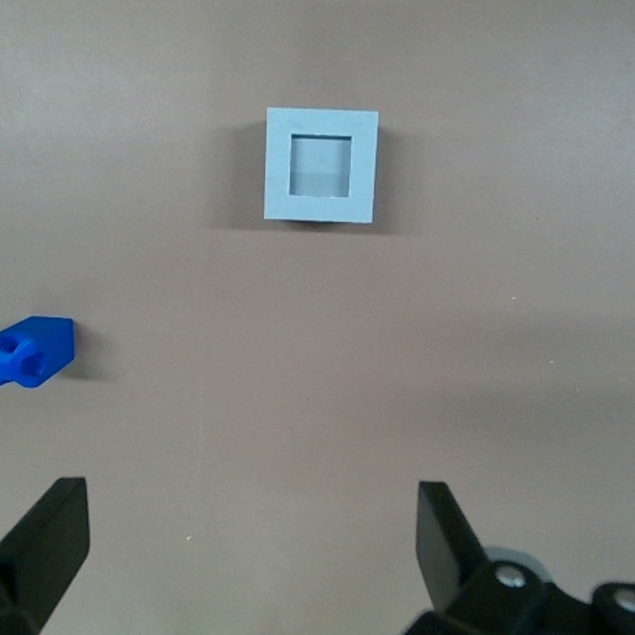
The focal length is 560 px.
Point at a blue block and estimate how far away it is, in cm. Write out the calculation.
Location: (318, 148)
Endpoints: (318, 221), (323, 109)
Size in pixels = √((323 − 318)² + (221 − 109)²) = 112 px
Actual size ≈ 9.0 cm
Depth = focal length × actual size ÷ size in pixels = 560 × 9.0 ÷ 112 = 45.0 cm
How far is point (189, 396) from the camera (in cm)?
57.9
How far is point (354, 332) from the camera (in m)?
0.56
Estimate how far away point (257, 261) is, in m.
0.55
